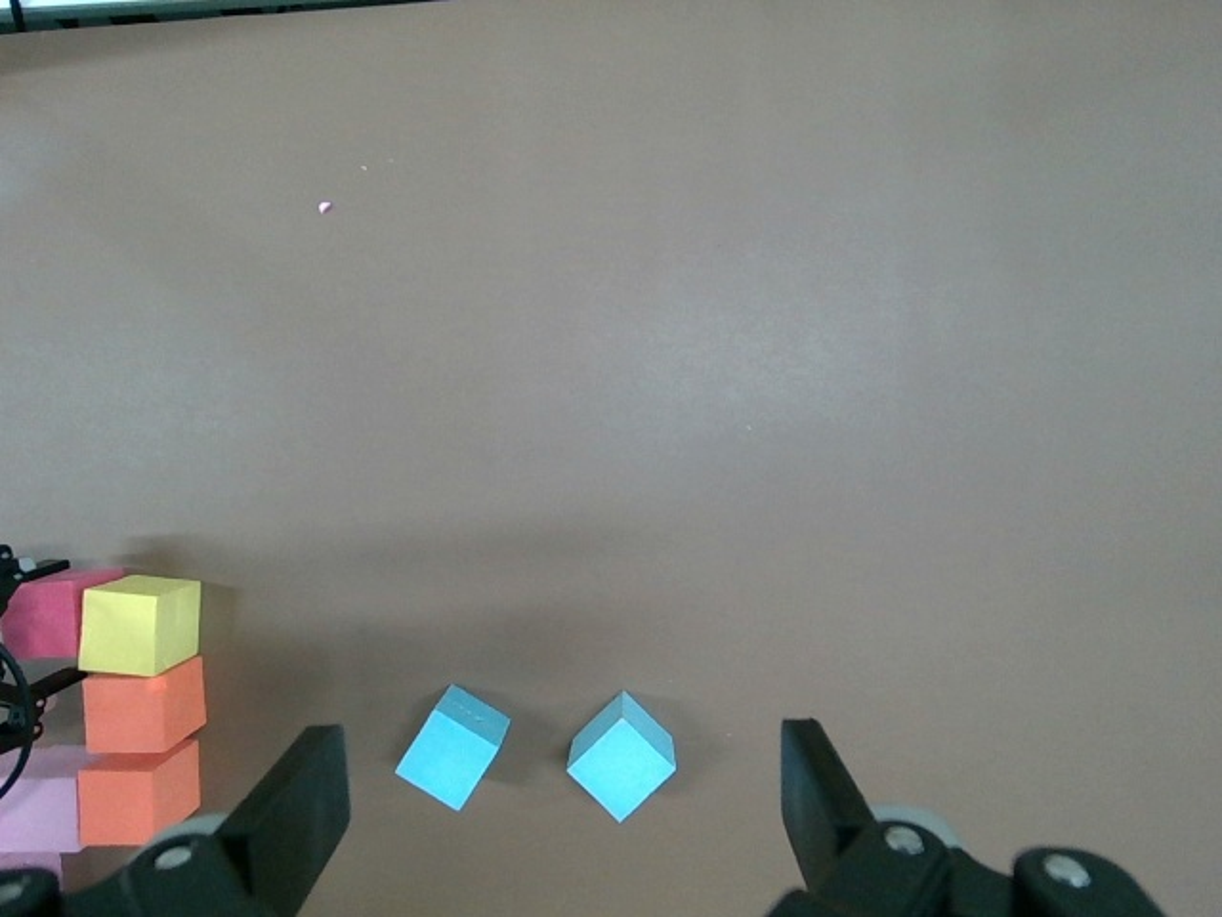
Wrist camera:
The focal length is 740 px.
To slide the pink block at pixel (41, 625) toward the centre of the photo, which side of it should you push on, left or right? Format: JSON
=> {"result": "left"}
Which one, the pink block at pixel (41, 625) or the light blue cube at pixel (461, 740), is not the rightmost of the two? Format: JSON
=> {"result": "the pink block"}
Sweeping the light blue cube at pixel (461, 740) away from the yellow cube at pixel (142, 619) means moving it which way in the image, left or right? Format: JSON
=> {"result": "right"}
